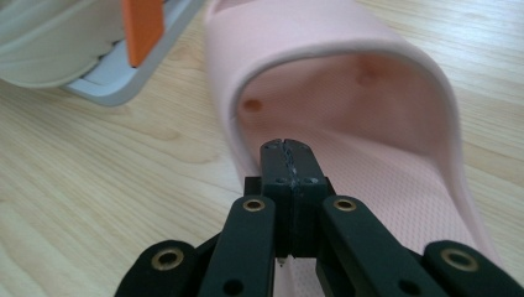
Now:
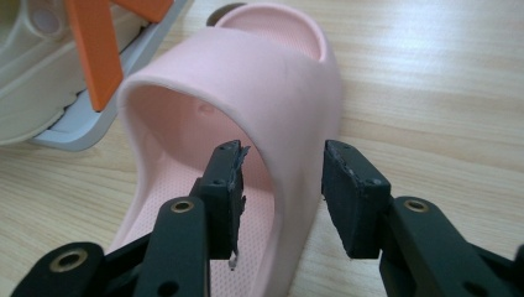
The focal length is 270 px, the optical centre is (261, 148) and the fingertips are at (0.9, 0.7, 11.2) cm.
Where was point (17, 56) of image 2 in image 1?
out of view
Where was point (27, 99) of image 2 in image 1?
[63, 42]
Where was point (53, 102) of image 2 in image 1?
[88, 49]
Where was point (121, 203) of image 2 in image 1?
[148, 171]
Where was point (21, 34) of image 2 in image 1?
out of view
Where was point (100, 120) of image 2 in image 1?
[135, 77]
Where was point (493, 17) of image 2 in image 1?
out of view
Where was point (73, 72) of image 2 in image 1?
[111, 18]
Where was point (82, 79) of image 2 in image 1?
[120, 28]
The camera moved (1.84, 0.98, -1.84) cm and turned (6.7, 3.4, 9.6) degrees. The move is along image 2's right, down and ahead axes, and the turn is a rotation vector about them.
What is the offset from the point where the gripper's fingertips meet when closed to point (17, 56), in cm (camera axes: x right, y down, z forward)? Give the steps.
Match in image 1: out of view, so can't triangulate
Depth ~ 18.6 cm
Right of the camera ~ -17.0 cm
Down from the camera ~ -6.4 cm
From the fingertips = (right, down, depth) - fingertips = (-17.0, -6.4, 18.6) - (0.9, 0.7, 11.2) = (-17.9, -7.1, 7.4) cm
Would closing now pinch that exact spot? no
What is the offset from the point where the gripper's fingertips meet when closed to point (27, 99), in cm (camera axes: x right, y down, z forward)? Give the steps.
Match in image 1: (63, 42)
Lens distortion: small, but the shift is too small to rely on once the turn is undone
Depth ~ 19.3 cm
Right of the camera ~ -16.9 cm
Down from the camera ~ -3.5 cm
From the fingertips = (right, down, depth) - fingertips = (-16.9, -3.5, 19.3) - (0.9, 0.7, 11.2) = (-17.8, -4.2, 8.1) cm
Would closing now pinch that exact spot? no
